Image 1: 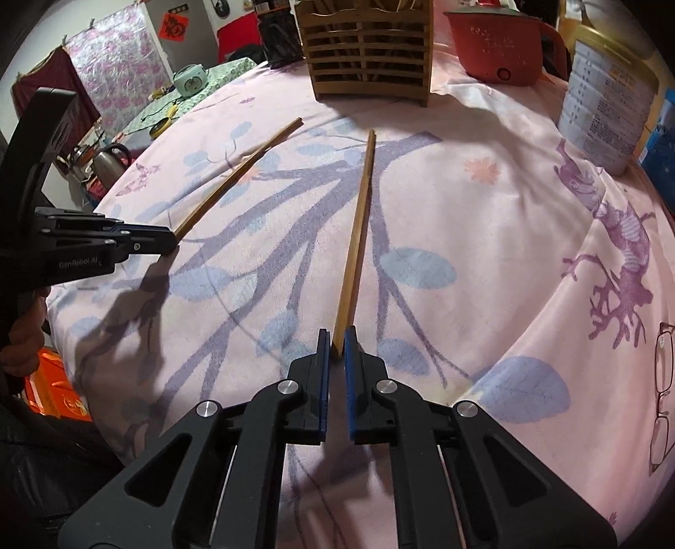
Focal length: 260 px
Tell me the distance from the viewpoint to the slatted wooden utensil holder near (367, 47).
approx. 196 mm

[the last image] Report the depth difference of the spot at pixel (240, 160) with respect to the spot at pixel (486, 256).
approx. 84 mm

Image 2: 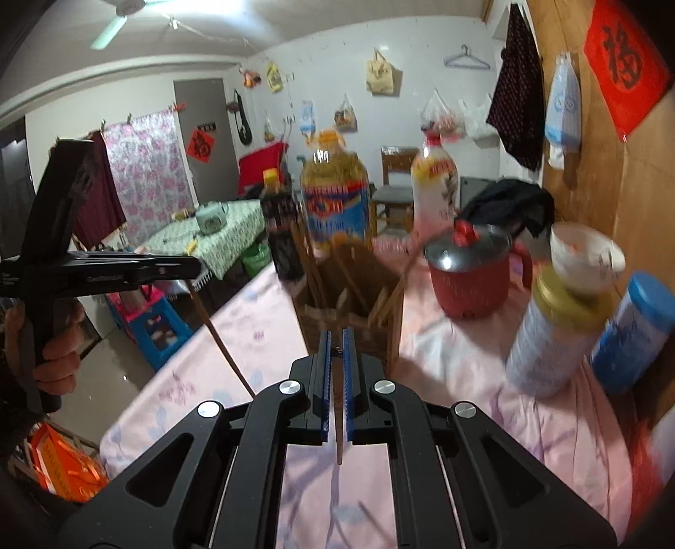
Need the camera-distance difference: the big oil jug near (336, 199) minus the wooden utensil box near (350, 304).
approx. 215 mm

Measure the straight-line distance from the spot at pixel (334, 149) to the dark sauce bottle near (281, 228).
approx. 222 mm

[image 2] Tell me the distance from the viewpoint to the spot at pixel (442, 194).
approx. 489 mm

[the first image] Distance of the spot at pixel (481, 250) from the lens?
approx. 142 mm

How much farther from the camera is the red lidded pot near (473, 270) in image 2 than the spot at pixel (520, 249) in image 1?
228 mm

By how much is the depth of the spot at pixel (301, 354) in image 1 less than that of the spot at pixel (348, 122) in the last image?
2147 mm

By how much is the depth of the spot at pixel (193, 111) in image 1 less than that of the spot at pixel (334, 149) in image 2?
229 mm

